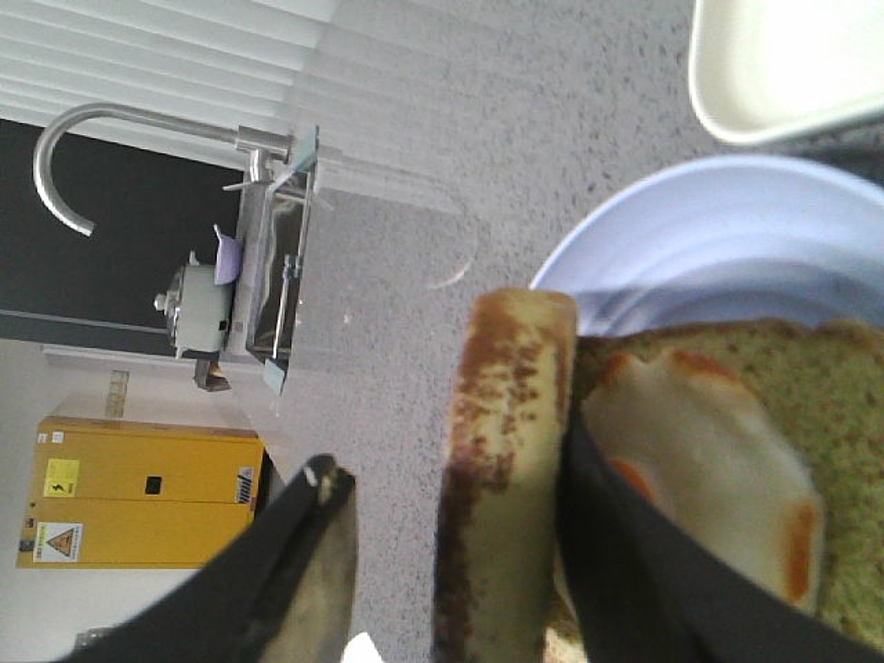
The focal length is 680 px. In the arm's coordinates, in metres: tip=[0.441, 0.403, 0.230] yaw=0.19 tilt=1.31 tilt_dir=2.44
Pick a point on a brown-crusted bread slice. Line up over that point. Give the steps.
Brown-crusted bread slice: at (818, 379)
Spot straight below the gripper: (787, 529)
Error right in the image ≈ 0.013 m
Error up in the image ≈ 0.029 m
Image right, in the arm's axes = (cos(yaw), sin(yaw)) = (cos(0.19), sin(0.19)) = (0.982, 0.189)
Image up, in the arm's axes = (-sin(yaw), cos(yaw)) = (-0.189, 0.982)
Move = error right · image right + error up · image up = 0.013 · (0.982, 0.189) + 0.029 · (-0.189, 0.982) = (0.007, 0.031) m
New position = tip + move = (0.441, 0.403) + (0.007, 0.031) = (0.448, 0.434) m
Distance to move = √(0.007² + 0.031²) = 0.032 m
Lined up before moving (within 0.02 m)? 0.032 ≥ 0.02, so no
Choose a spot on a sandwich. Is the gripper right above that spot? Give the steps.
Sandwich: at (793, 392)
Spot straight below the gripper: (787, 529)
Error right in the image ≈ 0.006 m
Error up in the image ≈ 0.028 m
Image right, in the arm's axes = (cos(yaw), sin(yaw)) = (cos(0.19), sin(0.19)) = (0.982, 0.189)
Image up, in the arm's axes = (-sin(yaw), cos(yaw)) = (-0.189, 0.982)
Move = error right · image right + error up · image up = 0.006 · (0.982, 0.189) + 0.028 · (-0.189, 0.982) = (0.001, 0.029) m
New position = tip + move = (0.441, 0.403) + (0.001, 0.029) = (0.442, 0.432) m
Distance to move = √(0.001² + 0.029²) = 0.029 m
Lined up (within 0.02 m)? 0.029 ≥ 0.02, so no
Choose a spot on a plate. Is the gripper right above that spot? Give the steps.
Plate: at (741, 235)
Spot straight below the gripper: (787, 529)
Error right in the image ≈ -0.007 m
Error up in the image ≈ 0.082 m
Image right, in the arm's axes = (cos(yaw), sin(yaw)) = (cos(0.19), sin(0.19)) = (0.982, 0.189)
Image up, in the arm's axes = (-sin(yaw), cos(yaw)) = (-0.189, 0.982)
Move = error right · image right + error up · image up = -0.007 · (0.982, 0.189) + 0.082 · (-0.189, 0.982) = (-0.022, 0.079) m
New position = tip + move = (0.441, 0.403) + (-0.022, 0.079) = (0.419, 0.482) m
Distance to move = √((-0.022)² + 0.079²) = 0.082 m
Lined up (within 0.02 m)? 0.082 ≥ 0.02, so no
